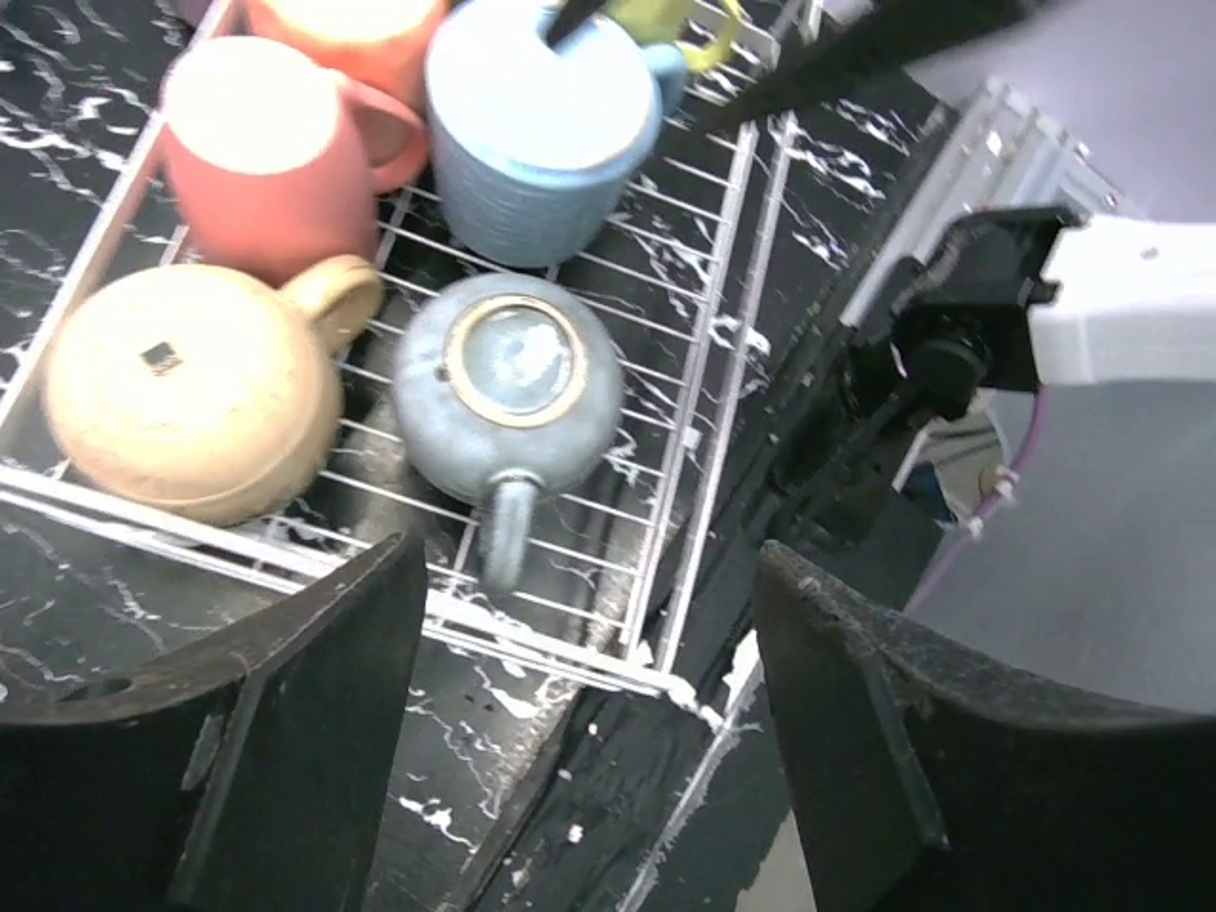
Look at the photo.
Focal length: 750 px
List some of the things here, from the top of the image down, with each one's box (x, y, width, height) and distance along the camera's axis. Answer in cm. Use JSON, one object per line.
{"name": "blue mug", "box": [426, 0, 262, 268], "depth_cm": 30.8}
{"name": "white wire dish rack", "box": [0, 27, 787, 670], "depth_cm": 40.4}
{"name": "orange mug", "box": [162, 36, 266, 251], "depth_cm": 26.2}
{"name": "beige mug", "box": [44, 256, 338, 268], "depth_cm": 25.1}
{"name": "gray mug", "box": [393, 274, 230, 323], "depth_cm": 28.0}

